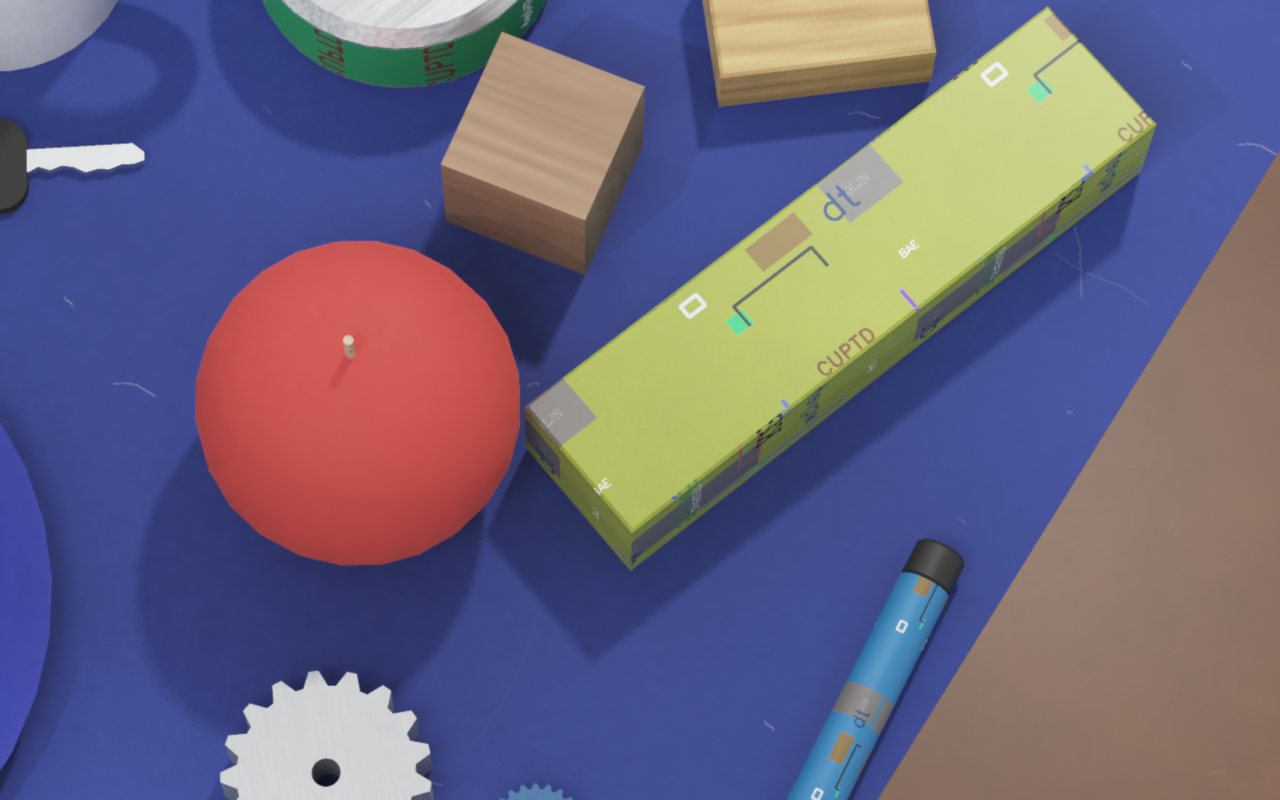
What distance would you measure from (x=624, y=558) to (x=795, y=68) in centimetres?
14.2

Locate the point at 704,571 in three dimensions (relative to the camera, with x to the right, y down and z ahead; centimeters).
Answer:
(1.7, 4.5, 110.0)

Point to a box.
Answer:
(837,287)

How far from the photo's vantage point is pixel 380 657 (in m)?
1.09

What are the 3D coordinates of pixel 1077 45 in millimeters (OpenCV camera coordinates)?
(117, -95, 1111)

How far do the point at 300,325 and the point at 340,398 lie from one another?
0.073 feet

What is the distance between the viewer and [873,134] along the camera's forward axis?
3.743 ft

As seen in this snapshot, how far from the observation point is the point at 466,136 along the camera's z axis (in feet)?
3.59

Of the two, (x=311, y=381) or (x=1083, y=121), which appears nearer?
(x=311, y=381)

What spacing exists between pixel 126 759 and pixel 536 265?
17.3 cm

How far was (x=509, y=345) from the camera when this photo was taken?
107.2 cm

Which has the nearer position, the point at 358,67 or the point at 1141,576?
the point at 358,67

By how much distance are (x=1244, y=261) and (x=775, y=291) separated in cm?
83.8

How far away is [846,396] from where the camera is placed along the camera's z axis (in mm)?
1110

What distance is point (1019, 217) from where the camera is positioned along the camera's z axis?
3.593 ft

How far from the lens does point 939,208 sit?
3.594 ft

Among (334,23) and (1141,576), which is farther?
(1141,576)

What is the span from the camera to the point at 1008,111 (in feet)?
3.62
